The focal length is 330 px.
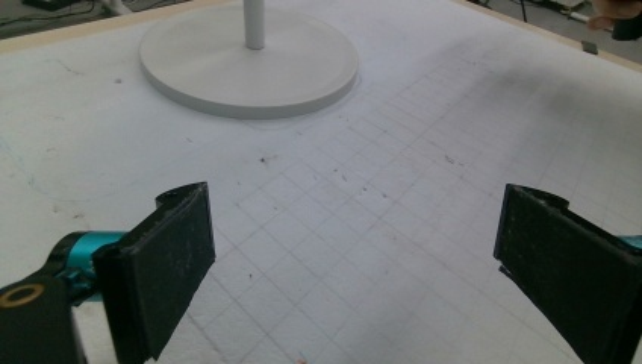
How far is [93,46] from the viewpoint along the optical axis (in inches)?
12.17

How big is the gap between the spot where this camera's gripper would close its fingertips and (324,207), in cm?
10.0

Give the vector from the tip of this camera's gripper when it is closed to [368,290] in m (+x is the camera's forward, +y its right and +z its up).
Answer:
(0.064, 0.016, -0.051)

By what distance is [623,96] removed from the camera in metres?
0.384

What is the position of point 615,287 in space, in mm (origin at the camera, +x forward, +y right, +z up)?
(61, 55, -20)

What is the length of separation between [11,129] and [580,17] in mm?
3529

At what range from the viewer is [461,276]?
0.191 m

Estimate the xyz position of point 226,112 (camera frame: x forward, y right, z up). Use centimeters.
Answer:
(26.0, -7.5, 5.4)

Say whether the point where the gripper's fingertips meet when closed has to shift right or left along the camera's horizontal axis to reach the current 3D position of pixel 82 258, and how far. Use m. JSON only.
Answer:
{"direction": "left", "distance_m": 0.059}

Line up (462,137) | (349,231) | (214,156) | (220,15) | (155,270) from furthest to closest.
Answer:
(220,15), (462,137), (214,156), (349,231), (155,270)

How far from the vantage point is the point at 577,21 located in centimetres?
257.9

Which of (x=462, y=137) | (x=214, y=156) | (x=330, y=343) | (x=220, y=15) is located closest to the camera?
(x=330, y=343)

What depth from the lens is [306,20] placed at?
15.00 inches

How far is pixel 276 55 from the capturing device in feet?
1.041

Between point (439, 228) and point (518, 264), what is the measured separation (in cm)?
13.2

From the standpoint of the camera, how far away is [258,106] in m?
0.259

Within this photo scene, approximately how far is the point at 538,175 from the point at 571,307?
0.232 meters

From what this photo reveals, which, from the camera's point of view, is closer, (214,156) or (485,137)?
(214,156)

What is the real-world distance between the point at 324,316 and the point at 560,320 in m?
0.113

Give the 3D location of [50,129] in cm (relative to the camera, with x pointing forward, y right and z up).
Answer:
(22.8, -19.0, 3.6)

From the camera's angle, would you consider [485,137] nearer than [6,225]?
No

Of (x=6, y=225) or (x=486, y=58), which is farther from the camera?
(x=486, y=58)

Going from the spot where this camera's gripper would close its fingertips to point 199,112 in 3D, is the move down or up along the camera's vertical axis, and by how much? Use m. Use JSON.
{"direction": "up", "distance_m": 0.062}

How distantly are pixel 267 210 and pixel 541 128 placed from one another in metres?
0.275

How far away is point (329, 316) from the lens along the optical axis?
0.166 meters

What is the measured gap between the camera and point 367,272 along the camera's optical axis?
0.608 ft

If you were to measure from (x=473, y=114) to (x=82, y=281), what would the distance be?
325mm
